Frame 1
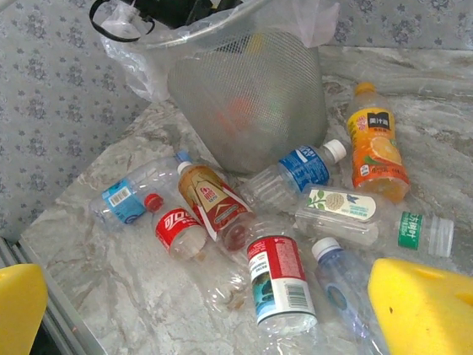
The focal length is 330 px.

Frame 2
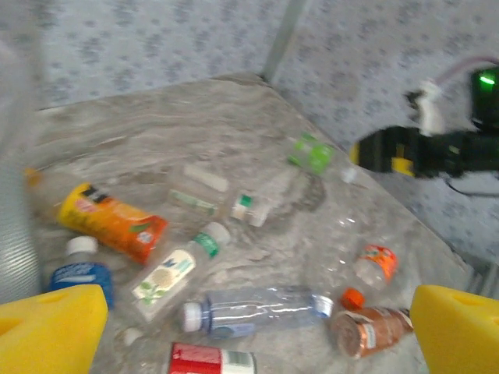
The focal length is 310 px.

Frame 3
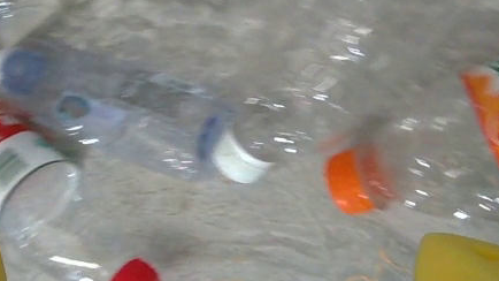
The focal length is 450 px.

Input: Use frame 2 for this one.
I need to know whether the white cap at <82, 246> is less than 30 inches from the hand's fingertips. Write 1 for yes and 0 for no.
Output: 1
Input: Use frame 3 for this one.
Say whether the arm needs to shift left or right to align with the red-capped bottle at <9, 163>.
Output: left
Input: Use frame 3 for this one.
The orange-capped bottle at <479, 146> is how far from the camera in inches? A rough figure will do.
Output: 6
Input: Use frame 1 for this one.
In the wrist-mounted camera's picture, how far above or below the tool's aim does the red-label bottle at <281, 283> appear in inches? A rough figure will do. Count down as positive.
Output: +8
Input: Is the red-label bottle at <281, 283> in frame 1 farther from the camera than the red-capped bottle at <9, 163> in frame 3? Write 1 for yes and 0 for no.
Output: 1
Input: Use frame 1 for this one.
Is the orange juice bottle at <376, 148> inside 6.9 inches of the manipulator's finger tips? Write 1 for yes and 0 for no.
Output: 0
